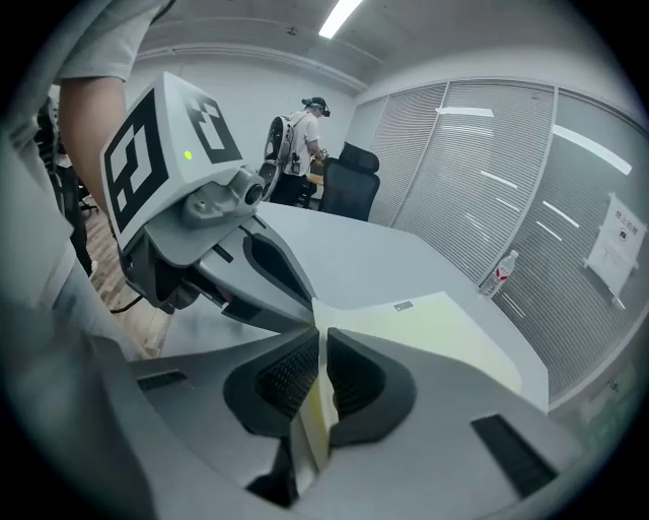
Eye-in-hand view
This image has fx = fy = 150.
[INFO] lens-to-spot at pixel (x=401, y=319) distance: 19.5 cm
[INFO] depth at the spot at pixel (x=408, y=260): 50.8 cm
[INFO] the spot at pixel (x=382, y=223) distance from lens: 189.4 cm
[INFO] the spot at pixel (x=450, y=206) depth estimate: 109.8 cm
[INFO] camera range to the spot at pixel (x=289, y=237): 38.8 cm
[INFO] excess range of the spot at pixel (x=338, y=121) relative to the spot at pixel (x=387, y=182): 92.3 cm
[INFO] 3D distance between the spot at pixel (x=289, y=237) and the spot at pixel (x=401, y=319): 31.0 cm
